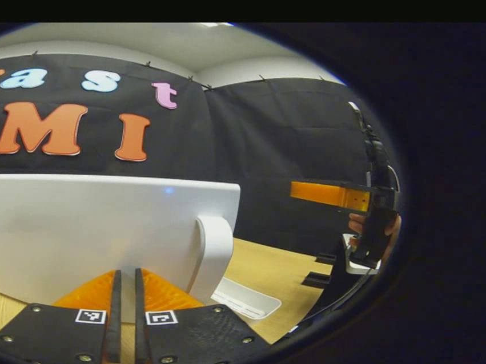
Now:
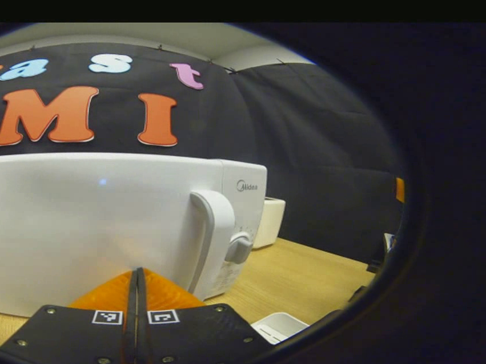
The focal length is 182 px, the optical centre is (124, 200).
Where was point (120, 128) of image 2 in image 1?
[102, 144]
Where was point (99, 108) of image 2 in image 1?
[86, 126]
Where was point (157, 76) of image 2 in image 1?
[138, 96]
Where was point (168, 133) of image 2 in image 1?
[139, 149]
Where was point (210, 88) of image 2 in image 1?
[183, 106]
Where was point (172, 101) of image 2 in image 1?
[147, 121]
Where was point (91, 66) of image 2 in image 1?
[84, 83]
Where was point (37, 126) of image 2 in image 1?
[33, 138]
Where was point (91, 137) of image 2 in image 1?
[78, 151]
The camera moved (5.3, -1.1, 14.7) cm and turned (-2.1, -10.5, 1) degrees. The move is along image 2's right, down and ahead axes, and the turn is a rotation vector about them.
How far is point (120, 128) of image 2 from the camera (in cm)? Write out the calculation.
In image 1: (102, 144)
Lens distortion: too large to triangulate
Depth by eye ≈ 62.1 cm
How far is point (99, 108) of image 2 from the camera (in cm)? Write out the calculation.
In image 1: (86, 126)
Lens distortion: too large to triangulate
Depth by eye ≈ 58.9 cm
